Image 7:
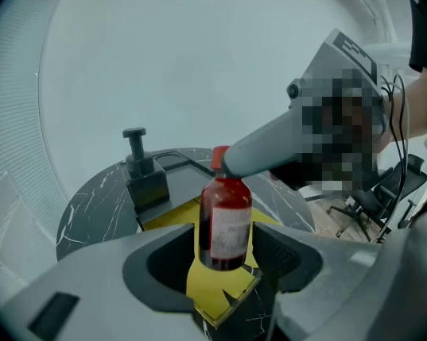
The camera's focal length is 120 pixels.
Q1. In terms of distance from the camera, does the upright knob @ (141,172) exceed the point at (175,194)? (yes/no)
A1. No

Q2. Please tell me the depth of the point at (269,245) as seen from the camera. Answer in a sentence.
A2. From the lens, the point at (269,245) is about 0.056 m away.

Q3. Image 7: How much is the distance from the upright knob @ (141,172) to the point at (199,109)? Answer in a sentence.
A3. The direct distance between the upright knob @ (141,172) and the point at (199,109) works out to 0.622 m.

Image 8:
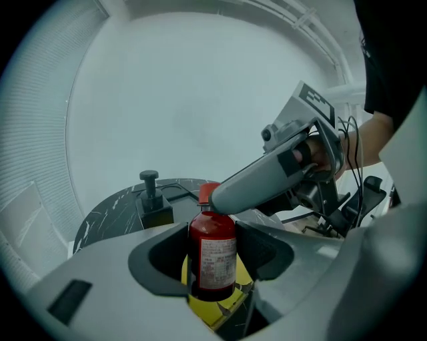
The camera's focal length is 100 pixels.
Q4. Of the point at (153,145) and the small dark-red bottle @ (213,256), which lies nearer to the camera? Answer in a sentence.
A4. Measured from the camera, the closer of the point at (153,145) and the small dark-red bottle @ (213,256) is the small dark-red bottle @ (213,256).

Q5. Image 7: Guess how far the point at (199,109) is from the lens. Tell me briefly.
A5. The point at (199,109) is at a depth of 0.682 m.

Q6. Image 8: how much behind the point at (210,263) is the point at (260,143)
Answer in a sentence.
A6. The depth of the point at (260,143) minus the depth of the point at (210,263) comes out to 0.755 m.

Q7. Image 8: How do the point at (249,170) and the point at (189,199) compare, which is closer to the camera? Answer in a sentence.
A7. In the depth comparison of the point at (249,170) and the point at (189,199), the closer one is the point at (249,170).

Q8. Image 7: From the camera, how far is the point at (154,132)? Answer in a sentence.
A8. From where the picture was taken, the point at (154,132) is about 0.704 m away.

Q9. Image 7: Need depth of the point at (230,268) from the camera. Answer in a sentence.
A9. By my estimate, the point at (230,268) is 0.086 m from the camera.

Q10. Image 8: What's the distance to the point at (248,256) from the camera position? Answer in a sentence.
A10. The camera sees the point at (248,256) at a depth of 0.067 m.

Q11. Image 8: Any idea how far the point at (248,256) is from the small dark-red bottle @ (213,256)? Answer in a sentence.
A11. As the crow flies, the point at (248,256) to the small dark-red bottle @ (213,256) is 0.030 m.

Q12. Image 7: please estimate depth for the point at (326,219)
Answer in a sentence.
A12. The distance between the lens and the point at (326,219) is 0.939 m.

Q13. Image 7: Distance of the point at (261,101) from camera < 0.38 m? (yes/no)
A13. No

